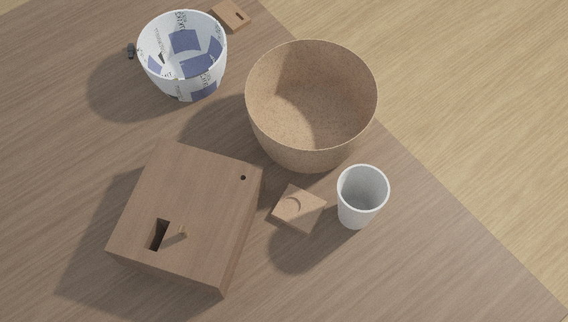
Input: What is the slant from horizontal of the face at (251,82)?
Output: 87°
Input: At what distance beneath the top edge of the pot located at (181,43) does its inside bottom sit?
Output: 7.9 centimeters
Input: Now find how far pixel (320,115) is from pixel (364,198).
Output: 15.8 centimeters
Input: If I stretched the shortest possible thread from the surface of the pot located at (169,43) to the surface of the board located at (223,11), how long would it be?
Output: 5.1 centimeters
